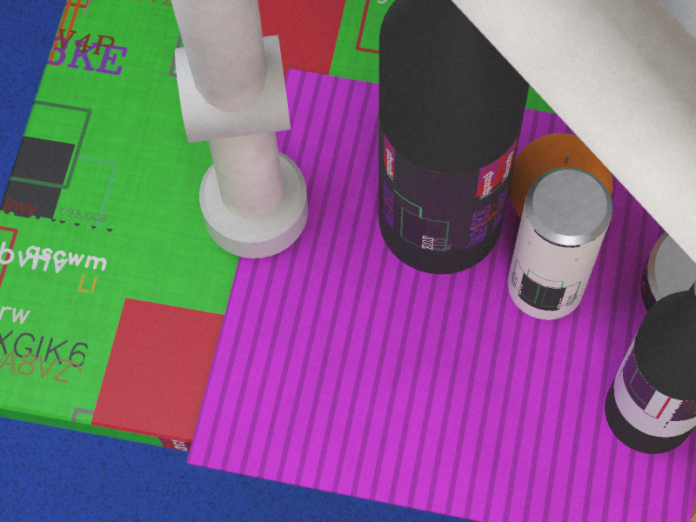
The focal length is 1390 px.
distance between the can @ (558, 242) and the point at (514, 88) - 5 inches.
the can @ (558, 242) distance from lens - 33 inches.
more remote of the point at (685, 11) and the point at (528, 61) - The point at (685, 11).
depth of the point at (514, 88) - 30 inches.
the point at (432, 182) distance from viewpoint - 33 inches.
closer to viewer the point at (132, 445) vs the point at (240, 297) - The point at (240, 297).
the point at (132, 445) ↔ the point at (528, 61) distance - 60 inches.
